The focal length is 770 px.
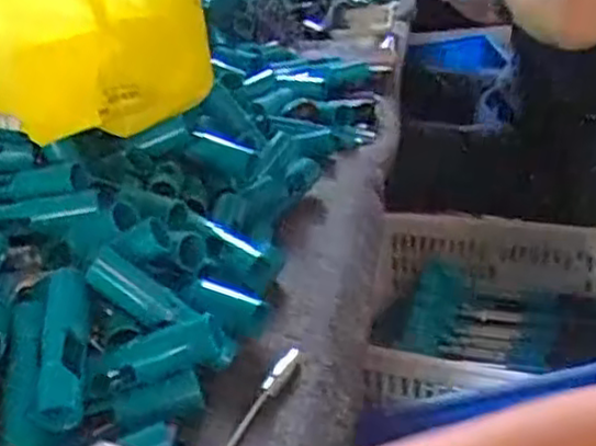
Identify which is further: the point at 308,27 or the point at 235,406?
the point at 308,27

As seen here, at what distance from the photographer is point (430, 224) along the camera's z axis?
1.400 meters

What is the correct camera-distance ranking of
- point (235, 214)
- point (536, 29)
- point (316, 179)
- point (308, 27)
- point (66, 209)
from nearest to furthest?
point (66, 209)
point (235, 214)
point (316, 179)
point (536, 29)
point (308, 27)

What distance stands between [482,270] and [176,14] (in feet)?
3.032

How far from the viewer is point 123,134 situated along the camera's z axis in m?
0.702

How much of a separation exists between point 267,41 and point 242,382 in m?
0.858

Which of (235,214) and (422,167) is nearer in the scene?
(235,214)

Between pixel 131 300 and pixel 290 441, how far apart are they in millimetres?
149

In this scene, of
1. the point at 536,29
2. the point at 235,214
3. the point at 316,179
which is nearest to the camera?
the point at 235,214

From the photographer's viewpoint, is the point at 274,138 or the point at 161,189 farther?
the point at 274,138

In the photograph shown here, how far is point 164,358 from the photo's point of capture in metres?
0.506

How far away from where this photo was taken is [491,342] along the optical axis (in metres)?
1.305

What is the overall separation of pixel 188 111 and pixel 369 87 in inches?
18.21

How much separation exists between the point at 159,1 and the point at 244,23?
21.68 inches

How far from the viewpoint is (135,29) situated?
68.4cm

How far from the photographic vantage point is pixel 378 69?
1.232 meters

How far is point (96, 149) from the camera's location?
70.7 cm

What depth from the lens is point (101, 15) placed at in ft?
2.217

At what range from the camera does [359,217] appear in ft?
2.660

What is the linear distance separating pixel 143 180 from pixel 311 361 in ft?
0.774

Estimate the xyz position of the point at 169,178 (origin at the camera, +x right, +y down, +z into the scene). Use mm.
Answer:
(-118, -41, 697)

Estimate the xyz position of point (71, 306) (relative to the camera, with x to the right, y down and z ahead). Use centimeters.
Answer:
(-15.4, 5.7, 51.1)

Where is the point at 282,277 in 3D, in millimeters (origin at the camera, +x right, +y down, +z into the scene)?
(-13, 46, 650)
